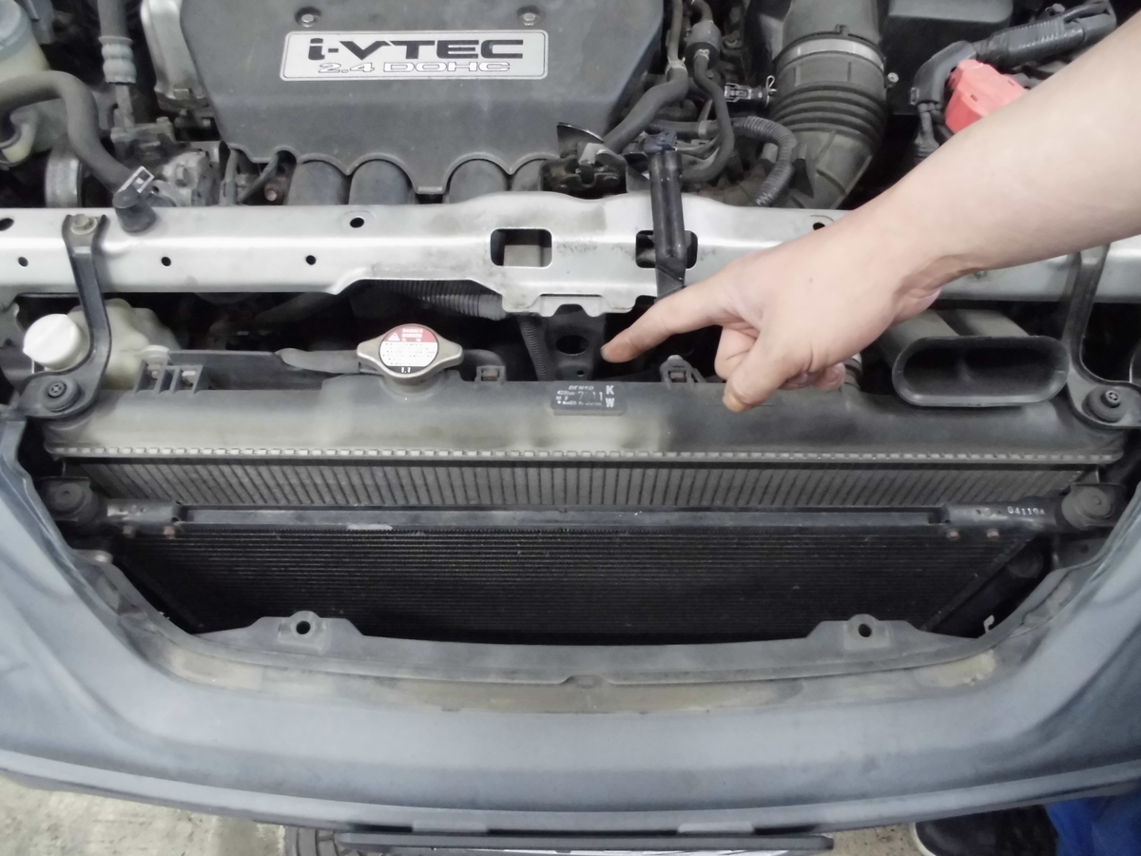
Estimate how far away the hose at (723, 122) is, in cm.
73.0
